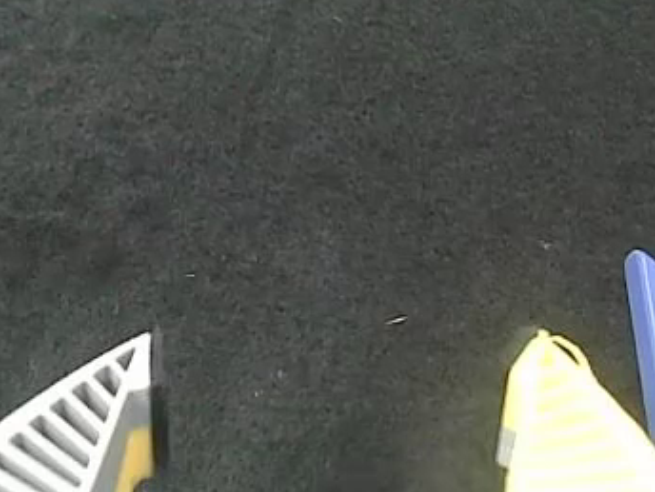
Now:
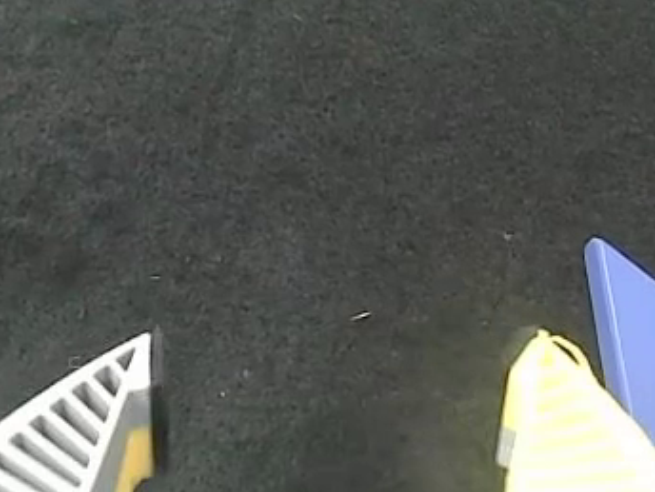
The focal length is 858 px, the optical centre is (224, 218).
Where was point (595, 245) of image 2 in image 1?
[636, 257]
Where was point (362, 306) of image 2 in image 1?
[398, 310]
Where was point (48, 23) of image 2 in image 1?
[88, 18]
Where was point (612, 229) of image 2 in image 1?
[653, 242]
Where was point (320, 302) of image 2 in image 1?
[356, 305]
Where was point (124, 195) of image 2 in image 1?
[161, 192]
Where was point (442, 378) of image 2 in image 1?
[478, 386]
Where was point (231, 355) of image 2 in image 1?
[265, 355]
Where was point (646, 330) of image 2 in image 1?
out of view
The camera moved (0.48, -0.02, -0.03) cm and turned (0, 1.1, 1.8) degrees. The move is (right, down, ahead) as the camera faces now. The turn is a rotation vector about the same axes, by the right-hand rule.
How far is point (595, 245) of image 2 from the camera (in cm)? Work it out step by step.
In image 1: (636, 257)
Lens distortion: small
Without the rotation = (636, 257) rotated by (0, -1.1, -1.8) degrees = (617, 244)
Shift in x = 617 − 595 = 22 px
Pixels from centre = 617 − 224 = 393 px
Depth = (focal length × move right − pixels from centre × move ahead) ÷ shift = (858 × 0.48 − 393 × (-0.03)) ÷ 22 = (411.84 − (-11.79)) ÷ 22 = 423.63 ÷ 22 = 19.3 cm
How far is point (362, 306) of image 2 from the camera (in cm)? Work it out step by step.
In image 1: (398, 310)
Lens distortion: small
Without the rotation = (398, 310) rotated by (0, -1.1, -1.8) degrees = (384, 304)
Shift in x = 384 − 362 = 22 px
Pixels from centre = 384 − 224 = 160 px
Depth = (focal length × move right − pixels from centre × move ahead) ÷ shift = (858 × 0.48 − 160 × (-0.03)) ÷ 22 = (411.84 − (-4.8)) ÷ 22 = 416.64 ÷ 22 = 18.9 cm
